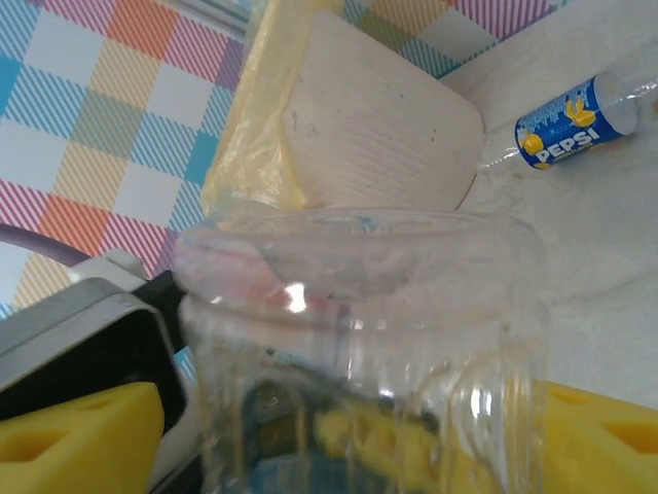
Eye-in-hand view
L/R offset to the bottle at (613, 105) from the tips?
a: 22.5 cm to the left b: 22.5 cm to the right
b: 22.5 cm to the right
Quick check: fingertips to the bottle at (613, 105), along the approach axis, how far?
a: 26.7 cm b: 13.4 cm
a: 26.7 cm
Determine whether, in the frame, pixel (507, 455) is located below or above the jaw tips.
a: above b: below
b: below
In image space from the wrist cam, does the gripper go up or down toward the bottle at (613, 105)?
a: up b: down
a: up
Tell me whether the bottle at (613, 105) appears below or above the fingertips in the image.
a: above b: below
a: above
